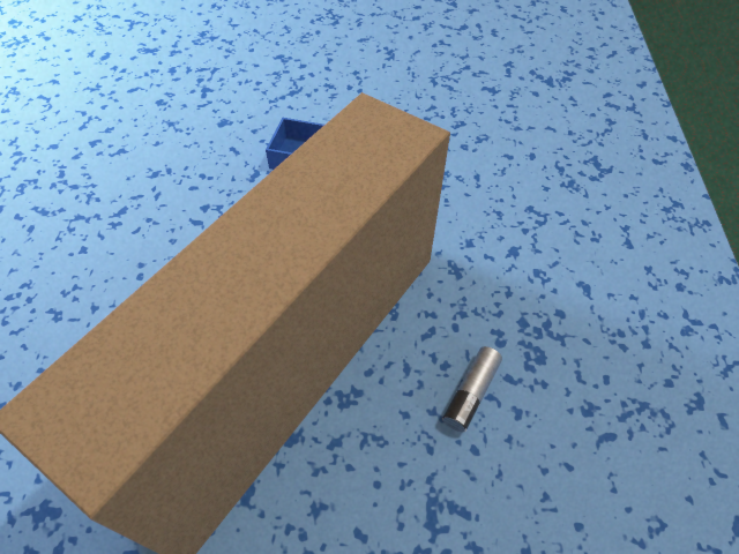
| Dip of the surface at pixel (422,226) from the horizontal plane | 90 degrees |
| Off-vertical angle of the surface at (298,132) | 1 degree |
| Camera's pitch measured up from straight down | 35 degrees |
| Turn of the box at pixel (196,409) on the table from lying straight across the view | 55 degrees |
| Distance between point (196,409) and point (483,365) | 17.0 centimetres |
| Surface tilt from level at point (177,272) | 0 degrees |
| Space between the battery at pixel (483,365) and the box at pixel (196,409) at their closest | 6.0 centimetres |
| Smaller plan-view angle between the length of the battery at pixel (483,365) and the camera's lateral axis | 59 degrees |
